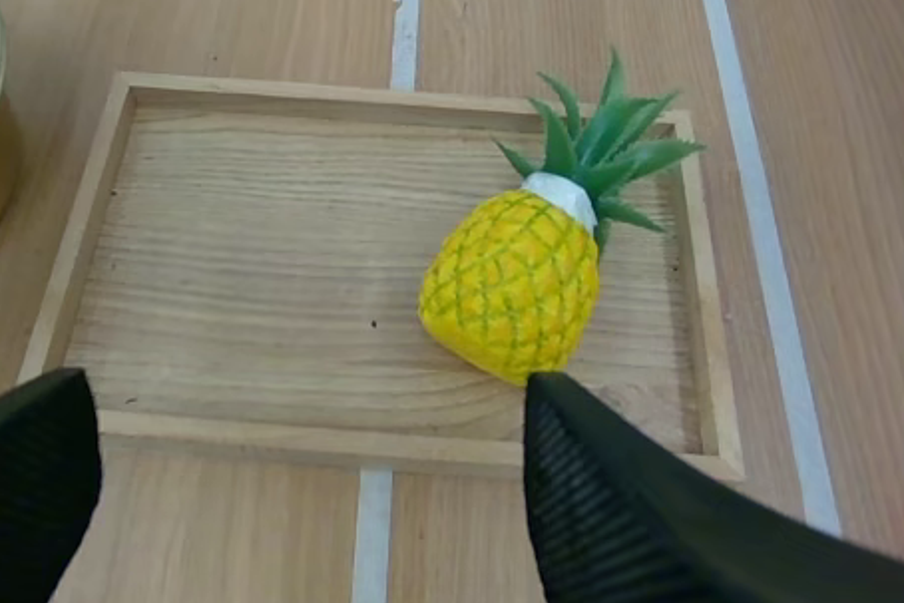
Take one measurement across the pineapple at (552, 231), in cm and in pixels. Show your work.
Actual size ≈ 11.3 cm
Endpoints: (474, 362), (633, 98)
Size in pixels = √((633 − 474)² + (362 − 98)²) = 308 px
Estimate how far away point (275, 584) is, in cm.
26.9
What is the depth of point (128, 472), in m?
0.29
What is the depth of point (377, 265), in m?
0.32
